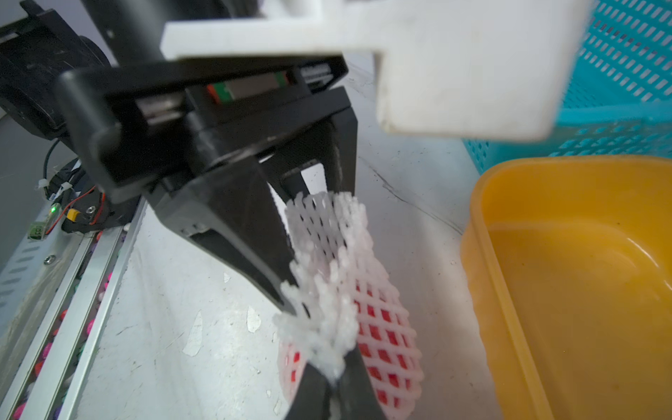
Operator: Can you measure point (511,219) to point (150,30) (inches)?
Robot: roughly 10.1 in
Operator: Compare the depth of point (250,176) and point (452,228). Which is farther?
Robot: point (452,228)
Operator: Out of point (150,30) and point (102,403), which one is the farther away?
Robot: point (102,403)
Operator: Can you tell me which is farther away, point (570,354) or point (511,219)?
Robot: point (511,219)
